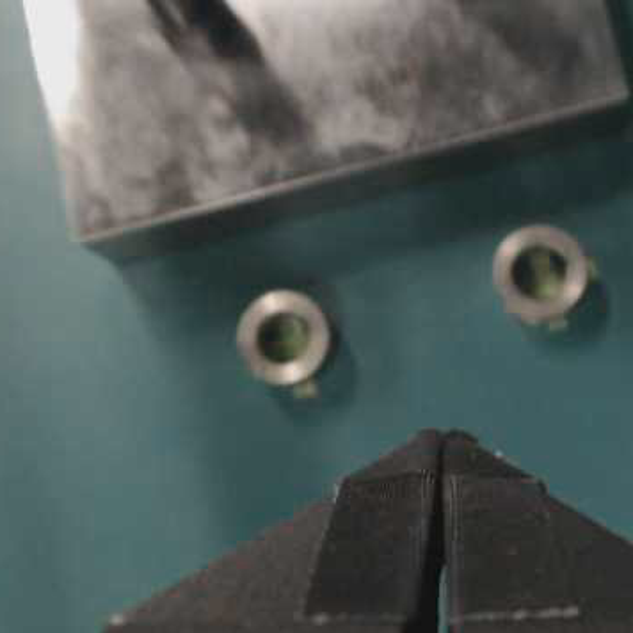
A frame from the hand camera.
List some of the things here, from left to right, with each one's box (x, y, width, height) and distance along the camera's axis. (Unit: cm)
metal block: [27, 0, 601, 249]; 30.7 cm
silver metal ring: [236, 290, 95, 98]; 31.9 cm
silver metal ring: [494, 226, 98, 99]; 31.4 cm

